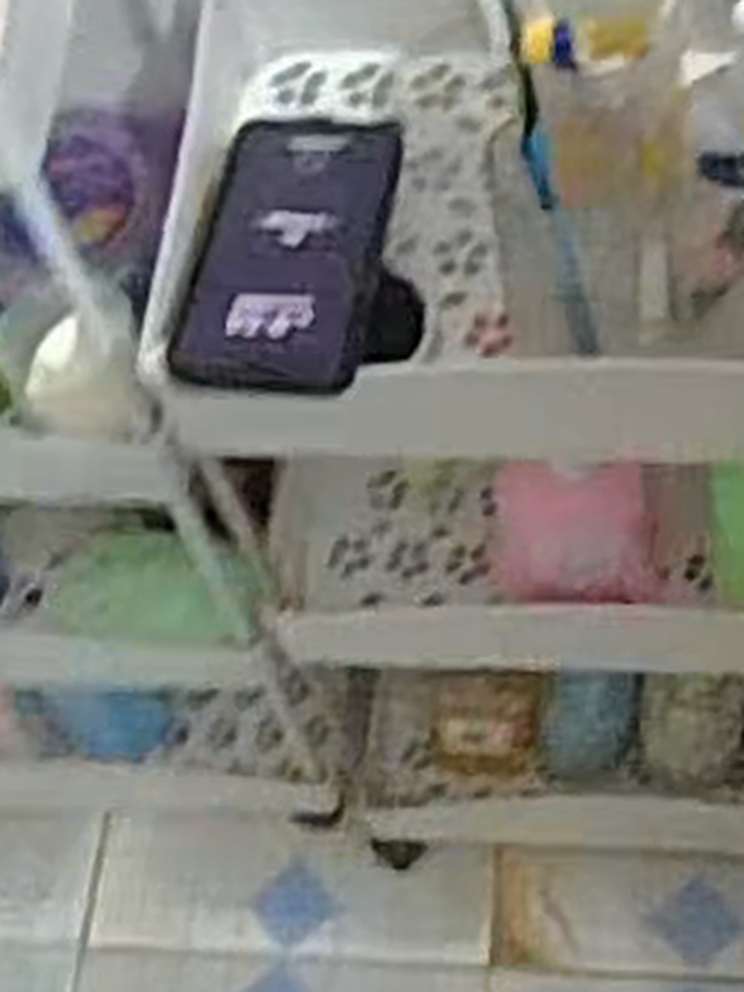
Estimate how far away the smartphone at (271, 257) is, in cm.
73.3
